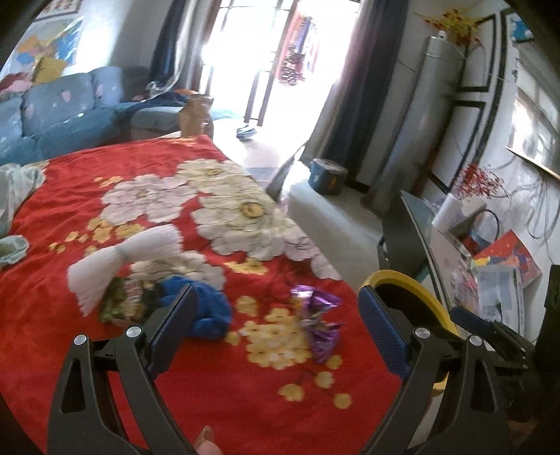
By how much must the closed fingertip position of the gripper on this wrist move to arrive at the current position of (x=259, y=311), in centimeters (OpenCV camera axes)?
(-1.8, 4.6, 7.1)

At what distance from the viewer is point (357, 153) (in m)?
1.852

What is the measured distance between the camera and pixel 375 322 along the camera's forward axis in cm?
8.7

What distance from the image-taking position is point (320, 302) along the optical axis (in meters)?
0.196

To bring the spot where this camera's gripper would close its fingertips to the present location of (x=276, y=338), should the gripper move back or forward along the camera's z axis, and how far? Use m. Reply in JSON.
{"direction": "forward", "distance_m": 0.051}

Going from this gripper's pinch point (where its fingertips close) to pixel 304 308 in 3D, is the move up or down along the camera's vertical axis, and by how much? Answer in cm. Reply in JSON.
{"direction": "down", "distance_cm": 4.0}

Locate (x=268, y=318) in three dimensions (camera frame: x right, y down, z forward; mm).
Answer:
(-10, 86, 197)

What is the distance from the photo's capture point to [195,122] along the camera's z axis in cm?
84.5

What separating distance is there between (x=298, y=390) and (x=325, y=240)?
3.970 ft

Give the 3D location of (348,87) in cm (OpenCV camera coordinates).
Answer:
(61.1, -124.7, 151.5)

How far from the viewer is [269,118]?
2332 millimetres

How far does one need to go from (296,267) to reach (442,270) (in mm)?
666

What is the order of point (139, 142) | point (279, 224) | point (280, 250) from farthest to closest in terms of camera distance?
1. point (139, 142)
2. point (279, 224)
3. point (280, 250)

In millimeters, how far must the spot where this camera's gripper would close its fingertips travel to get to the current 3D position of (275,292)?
98

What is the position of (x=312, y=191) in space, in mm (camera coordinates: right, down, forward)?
(299, -338, 1845)

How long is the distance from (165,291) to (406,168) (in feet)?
6.173

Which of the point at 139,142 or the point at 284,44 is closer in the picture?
the point at 139,142

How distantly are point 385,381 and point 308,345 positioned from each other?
0.092 m

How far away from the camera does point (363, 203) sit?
187.8 centimetres

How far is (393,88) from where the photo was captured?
140.7 centimetres

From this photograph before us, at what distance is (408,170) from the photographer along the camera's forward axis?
5.032 ft

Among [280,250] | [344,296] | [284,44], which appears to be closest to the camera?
[344,296]

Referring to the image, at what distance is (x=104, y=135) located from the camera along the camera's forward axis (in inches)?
48.96

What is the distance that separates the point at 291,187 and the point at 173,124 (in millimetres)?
1108

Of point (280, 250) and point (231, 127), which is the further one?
point (231, 127)

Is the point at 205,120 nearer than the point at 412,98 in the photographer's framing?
Yes

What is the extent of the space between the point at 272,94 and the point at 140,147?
2.206 meters
